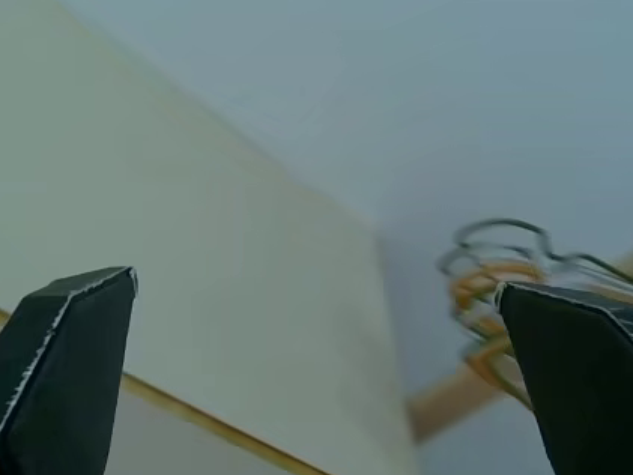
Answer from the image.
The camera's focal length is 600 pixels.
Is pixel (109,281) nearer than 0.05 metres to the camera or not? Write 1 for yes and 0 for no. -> 0
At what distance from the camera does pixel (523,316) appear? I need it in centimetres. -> Measured from the camera, pixel (523,316) is 9.8 centimetres away.
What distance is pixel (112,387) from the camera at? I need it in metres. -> The distance from the camera to pixel (112,387) is 0.087 metres.
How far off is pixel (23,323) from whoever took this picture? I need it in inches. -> The distance from the camera to pixel (23,323) is 2.7 inches.
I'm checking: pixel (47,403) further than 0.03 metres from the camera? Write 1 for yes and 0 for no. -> 1
